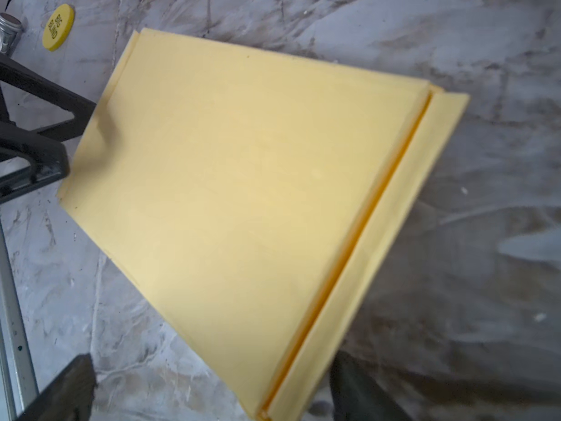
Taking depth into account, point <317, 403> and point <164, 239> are 8 centimetres apart.
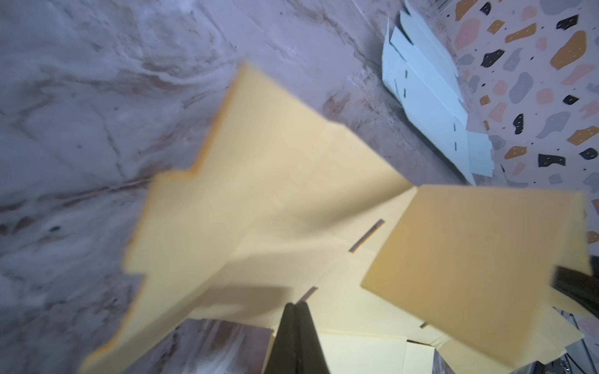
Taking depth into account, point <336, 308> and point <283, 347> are 6 centimetres apart.
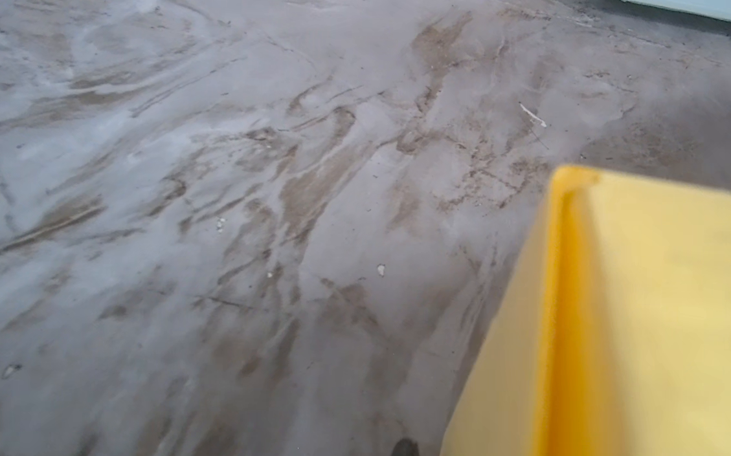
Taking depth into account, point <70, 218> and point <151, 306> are 5 centimetres apart.
